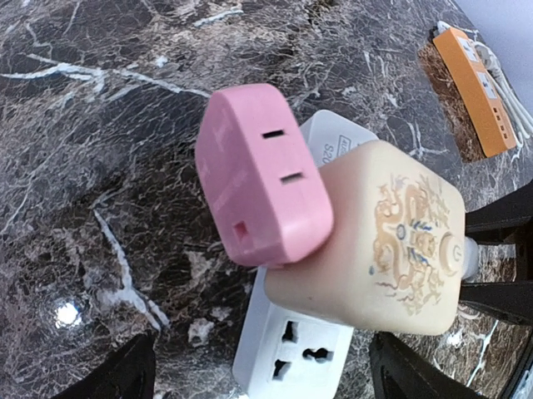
To place a cup beside the orange power strip on the side away from the cream cube adapter at (386, 273), should it go right or left of the orange power strip in the image? Right.
Swiping on a touchscreen showing this image from the pink two-slot adapter at (265, 193) straight over to the cream cube adapter at (386, 273), would the swipe go left or right? Right.
To set a block down between the orange power strip and the pink two-slot adapter at (265, 193) in the image, which side of the orange power strip should it go on, right or left? Left.
Which of the orange power strip or the pink two-slot adapter at (265, 193) could the wrist camera touch with a shorter straight move? The pink two-slot adapter.
Advising a photographer using on-camera flash on two matching objects: which risks being underexposed, the cream cube adapter at (386, 273) or the orange power strip? The orange power strip.
